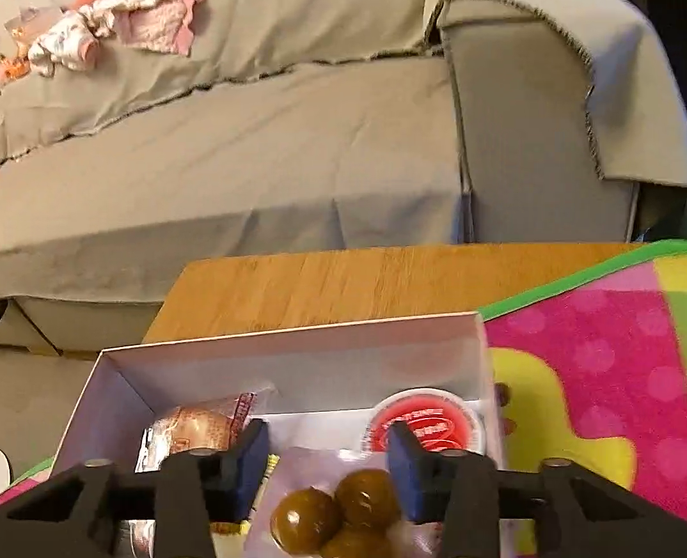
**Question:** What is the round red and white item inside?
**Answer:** The open white box

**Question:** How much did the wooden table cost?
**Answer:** Can't tell from the photo

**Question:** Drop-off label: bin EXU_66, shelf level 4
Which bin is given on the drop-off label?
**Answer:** EXU_66

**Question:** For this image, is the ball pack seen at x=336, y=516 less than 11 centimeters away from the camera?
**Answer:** nope

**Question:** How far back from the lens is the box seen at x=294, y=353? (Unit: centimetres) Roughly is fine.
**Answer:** ~22 centimeters

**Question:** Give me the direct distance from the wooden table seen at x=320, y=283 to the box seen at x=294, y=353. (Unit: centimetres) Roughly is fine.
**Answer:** ~13 centimeters

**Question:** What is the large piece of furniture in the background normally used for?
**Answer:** Sitting or lounging

